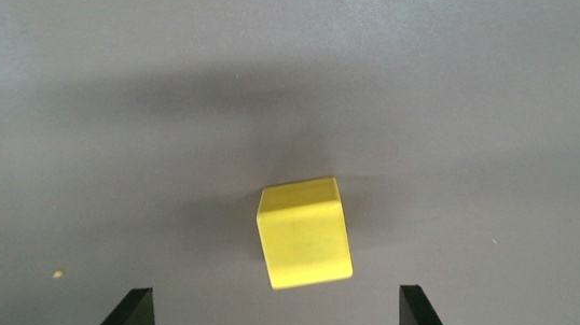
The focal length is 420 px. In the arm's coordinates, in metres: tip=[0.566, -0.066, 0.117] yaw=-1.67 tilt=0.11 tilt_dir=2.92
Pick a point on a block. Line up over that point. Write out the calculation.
Block: at (304, 232)
Spot straight below the gripper: (286, 212)
Error right in the picture ≈ 0.011 m
Error up in the picture ≈ -0.012 m
Picture right, in the arm's axes = (cos(yaw), sin(yaw)) = (cos(-1.67), sin(-1.67)) = (-0.099, -0.995)
Picture up, in the arm's axes = (-sin(yaw), cos(yaw)) = (0.995, -0.099)
Move = error right · picture right + error up · picture up = 0.011 · (-0.099, -0.995) + (-0.012) · (0.995, -0.099) = (-0.013, -0.010) m
New position = tip + move = (0.566, -0.066) + (-0.013, -0.010) = (0.553, -0.076) m
Distance to move = √((-0.013)² + (-0.010)²) = 0.016 m
Already lined up (within 0.02 m)? 0.016 < 0.02, so yes
